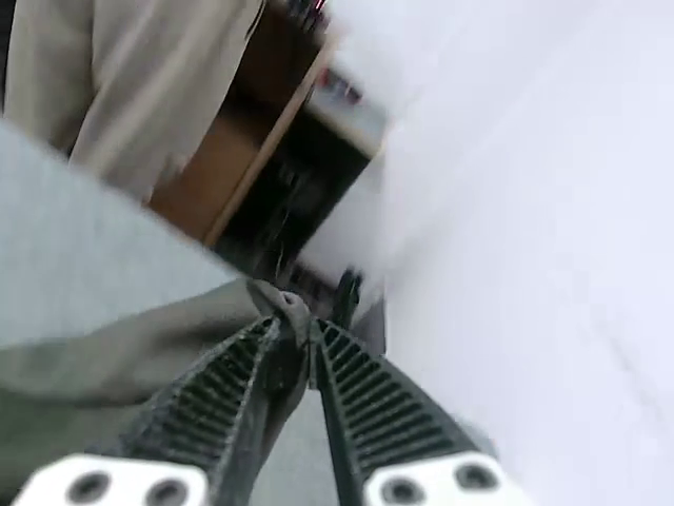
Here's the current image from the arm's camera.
The picture puts pixel (x=666, y=369) at a depth of 0.46 meters.
Measured from the camera, pixel (x=458, y=44) is 1.30 meters away.
Between pixel (x=259, y=363) and pixel (x=185, y=267), the one lying at greater depth is pixel (x=185, y=267).
